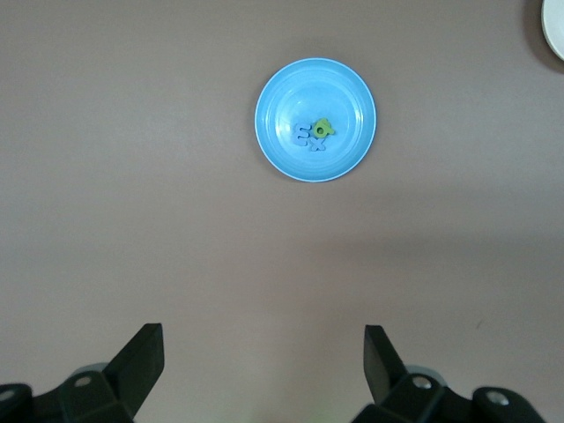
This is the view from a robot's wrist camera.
The green letter at [323, 128] lies at a distance from point [498, 295] of about 45.0 cm.
Seen from the camera, the green letter at [323, 128] lies at a depth of 56.9 cm.
Checking point [478, 363] against point [156, 375], the one with less depth is point [156, 375].
The estimated depth of point [498, 295] from the camera is 63.2 cm.
The depth of point [233, 19] is 56.1 cm.
Point [338, 148] sits 58.6 cm from the camera.
From the lens, point [89, 230] is about 62.6 cm away.
